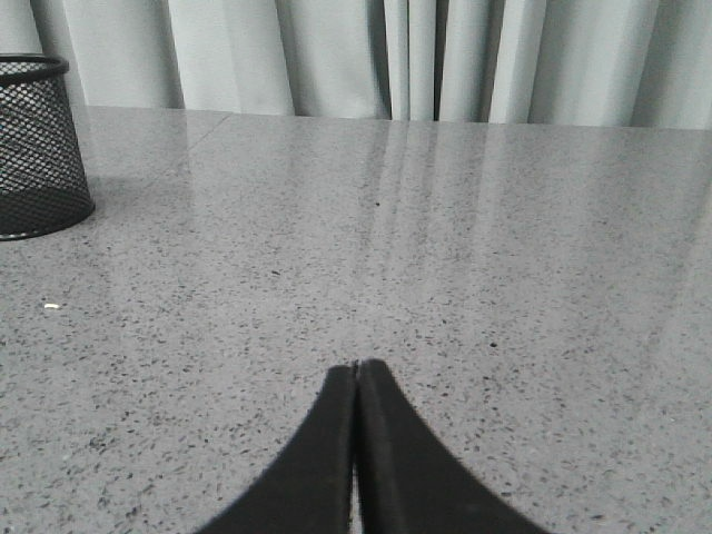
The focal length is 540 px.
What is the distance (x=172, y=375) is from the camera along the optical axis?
230 mm

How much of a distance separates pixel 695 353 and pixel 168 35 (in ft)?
2.022

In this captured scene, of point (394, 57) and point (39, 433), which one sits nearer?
point (39, 433)

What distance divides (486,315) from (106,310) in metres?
0.189

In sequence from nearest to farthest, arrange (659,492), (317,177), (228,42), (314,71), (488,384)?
(659,492) < (488,384) < (317,177) < (228,42) < (314,71)

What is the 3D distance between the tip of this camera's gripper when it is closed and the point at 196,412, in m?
0.118

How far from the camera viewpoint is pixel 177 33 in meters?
0.616

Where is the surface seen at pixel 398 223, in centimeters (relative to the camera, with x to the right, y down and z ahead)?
(2.6, -2.2, 37.3)

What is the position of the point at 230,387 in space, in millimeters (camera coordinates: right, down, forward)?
(-53, 54, 224)

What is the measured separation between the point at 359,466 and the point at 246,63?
0.595 m

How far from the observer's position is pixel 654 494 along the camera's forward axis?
182 millimetres

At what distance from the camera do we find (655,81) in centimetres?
64.3

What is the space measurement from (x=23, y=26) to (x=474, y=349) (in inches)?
25.34

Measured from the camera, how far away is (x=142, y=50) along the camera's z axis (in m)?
0.629

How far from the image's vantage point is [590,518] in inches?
6.86

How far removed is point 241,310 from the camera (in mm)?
274

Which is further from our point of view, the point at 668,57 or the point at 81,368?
the point at 668,57

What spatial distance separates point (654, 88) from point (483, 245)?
1.466 ft

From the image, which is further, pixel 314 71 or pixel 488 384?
pixel 314 71

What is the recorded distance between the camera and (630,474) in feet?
0.622

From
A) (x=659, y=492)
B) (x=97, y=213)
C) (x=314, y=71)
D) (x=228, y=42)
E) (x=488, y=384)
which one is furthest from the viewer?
(x=314, y=71)

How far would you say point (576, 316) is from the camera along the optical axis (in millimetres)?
275

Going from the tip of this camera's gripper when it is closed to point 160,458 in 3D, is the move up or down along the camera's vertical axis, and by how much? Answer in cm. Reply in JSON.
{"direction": "down", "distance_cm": 3.9}

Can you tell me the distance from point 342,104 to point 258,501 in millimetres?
639

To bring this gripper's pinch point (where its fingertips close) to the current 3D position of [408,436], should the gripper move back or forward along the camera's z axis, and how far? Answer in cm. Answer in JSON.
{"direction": "back", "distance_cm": 3.5}

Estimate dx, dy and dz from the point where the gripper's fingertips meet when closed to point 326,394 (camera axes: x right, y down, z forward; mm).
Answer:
(-7, -7, -20)

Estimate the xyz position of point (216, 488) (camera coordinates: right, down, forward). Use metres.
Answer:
(-0.048, 0.077, 0.182)
